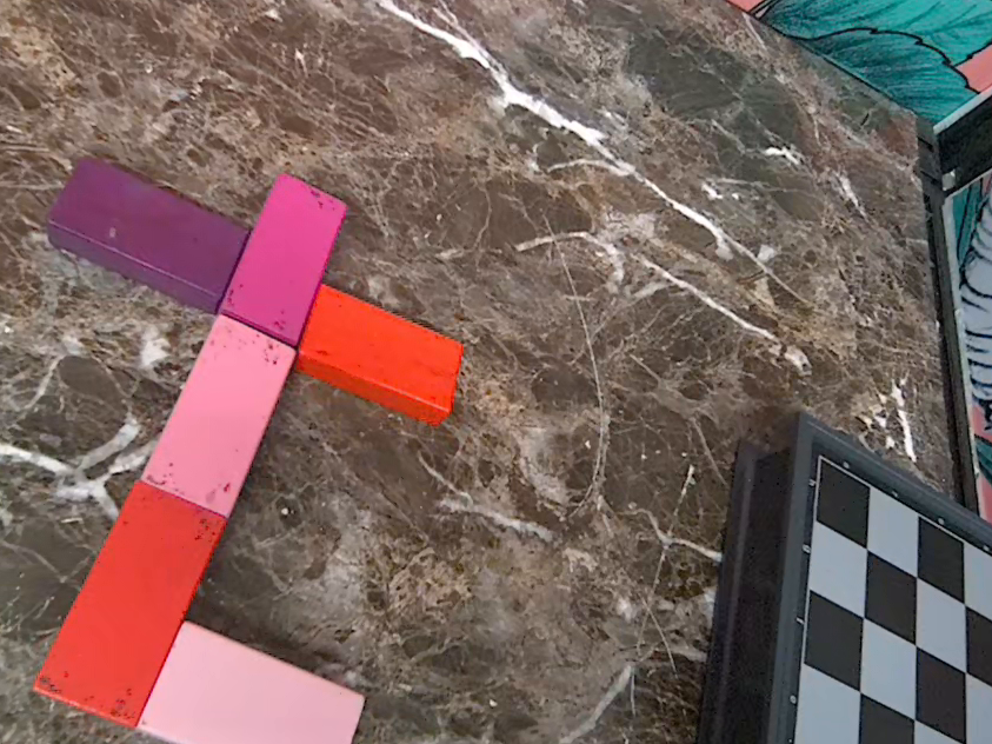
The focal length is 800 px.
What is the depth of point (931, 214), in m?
0.509
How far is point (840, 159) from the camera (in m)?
0.482
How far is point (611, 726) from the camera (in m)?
0.297
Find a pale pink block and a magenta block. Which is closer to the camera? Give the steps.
Pale pink block: pixel (250, 710), depth ≈ 23.6 cm
Magenta block: pixel (288, 248), depth ≈ 29.3 cm
Comparison: 23.6 < 29.3
Answer: pale pink block
